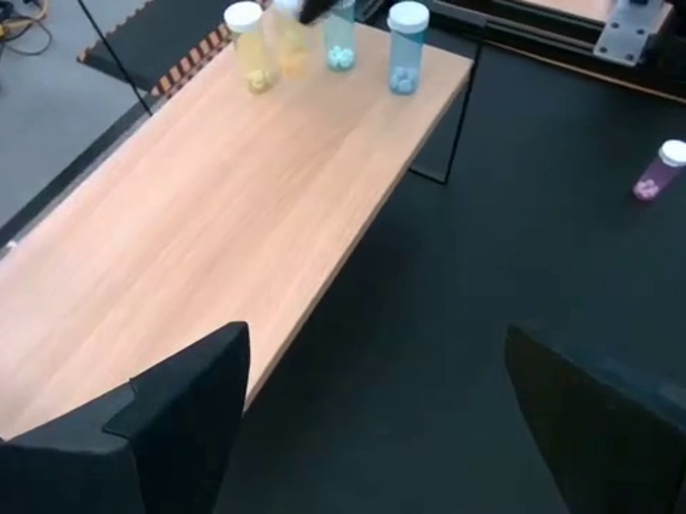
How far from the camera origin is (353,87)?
1.208 feet

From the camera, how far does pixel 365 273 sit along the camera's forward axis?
0.448 metres

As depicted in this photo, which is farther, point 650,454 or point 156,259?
point 156,259

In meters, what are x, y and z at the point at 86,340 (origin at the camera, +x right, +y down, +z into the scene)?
(-0.152, 0.050, 0.270)

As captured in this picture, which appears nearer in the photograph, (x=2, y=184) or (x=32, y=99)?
(x=2, y=184)

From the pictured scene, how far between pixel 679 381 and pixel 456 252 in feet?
0.699

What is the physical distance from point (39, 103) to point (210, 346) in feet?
7.290

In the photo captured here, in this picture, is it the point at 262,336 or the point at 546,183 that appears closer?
the point at 262,336

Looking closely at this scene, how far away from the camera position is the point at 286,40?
0.392 metres

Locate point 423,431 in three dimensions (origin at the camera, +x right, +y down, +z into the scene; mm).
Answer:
(65, 142, 374)

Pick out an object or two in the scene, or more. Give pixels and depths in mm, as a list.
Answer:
- yellow bottle (247, 42): 335 mm

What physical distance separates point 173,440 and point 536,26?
68.3cm

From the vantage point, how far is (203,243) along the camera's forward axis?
11.84 inches

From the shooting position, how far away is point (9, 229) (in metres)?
1.535

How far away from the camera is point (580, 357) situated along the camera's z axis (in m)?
0.081

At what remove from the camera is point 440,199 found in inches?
19.16

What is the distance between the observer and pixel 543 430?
0.297 feet

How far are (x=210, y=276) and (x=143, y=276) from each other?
1.70 inches
